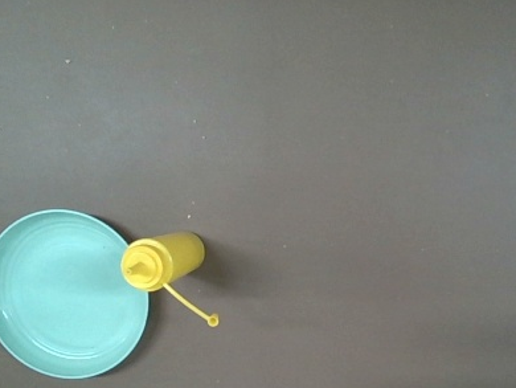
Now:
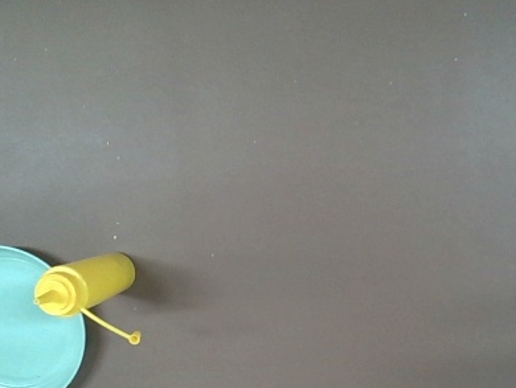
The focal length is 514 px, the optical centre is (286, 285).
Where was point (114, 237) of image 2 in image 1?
[188, 216]
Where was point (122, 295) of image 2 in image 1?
[189, 276]
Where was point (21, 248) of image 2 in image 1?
[95, 216]
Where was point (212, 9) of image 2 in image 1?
[318, 0]
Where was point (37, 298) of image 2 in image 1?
[126, 269]
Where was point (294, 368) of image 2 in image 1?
[351, 369]
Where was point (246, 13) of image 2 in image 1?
[352, 8]
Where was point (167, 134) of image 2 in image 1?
[255, 119]
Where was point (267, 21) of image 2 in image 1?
[372, 19]
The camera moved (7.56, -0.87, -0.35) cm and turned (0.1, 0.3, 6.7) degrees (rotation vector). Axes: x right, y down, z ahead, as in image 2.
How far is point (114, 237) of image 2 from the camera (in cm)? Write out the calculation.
In image 1: (188, 216)
Lens distortion: small
Without the rotation = (188, 216) rotated by (-0.1, -0.3, -6.7) degrees = (178, 229)
Shift in x = 178 - 114 = 64 px
Pixels from centre = 178 - 286 = -108 px
Depth = (focal length × move right - pixels from centre × move ahead) / shift = (514 × 7.56 - (-108) × (-0.35)) / 64 = (3885.84 - 37.8) / 64 = 3848.04 / 64 = 60.1 cm
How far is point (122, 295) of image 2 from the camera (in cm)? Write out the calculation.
In image 1: (189, 276)
Lens distortion: small
Without the rotation = (189, 276) rotated by (-0.1, -0.3, -6.7) degrees = (186, 288)
Shift in x = 186 - 122 = 64 px
Pixels from centre = 186 - 286 = -100 px
Depth = (focal length × move right - pixels from centre × move ahead) / shift = (514 × 7.56 - (-100) × (-0.35)) / 64 = (3885.84 - 35) / 64 = 3850.84 / 64 = 60.2 cm
